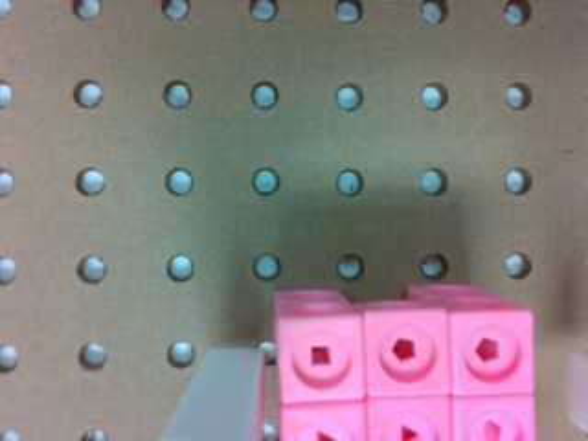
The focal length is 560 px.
From the camera's viewpoint, the closer of pixel <350, 274> and pixel <407, 397> is pixel <407, 397>.
The camera is separated from pixel <33, 140> by 16.3 centimeters.
The depth of pixel <530, 267> is 17.2 centimeters.
From pixel <33, 140> to pixel <184, 131> it is 4.3 centimeters.
The actual distance between pixel <407, 397> and pixel <530, 267> is close to 6.7 centimeters.
distance from pixel <43, 28> to pixel <267, 350> is roughly 11.4 centimeters
